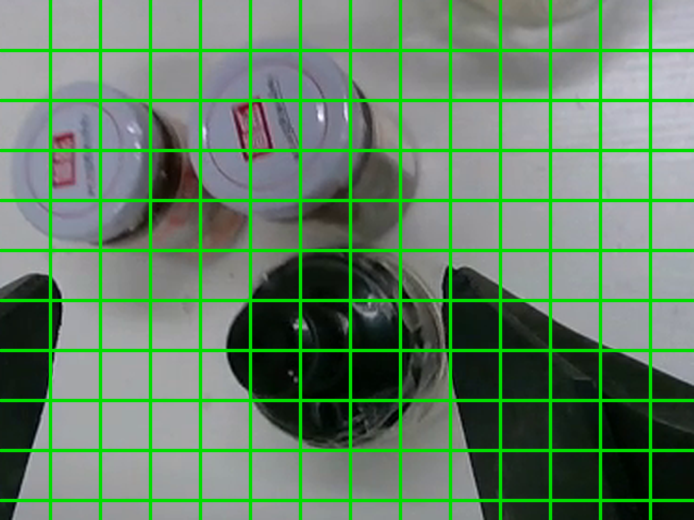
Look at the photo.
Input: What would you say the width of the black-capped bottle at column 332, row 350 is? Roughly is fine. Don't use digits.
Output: Six centimetres.
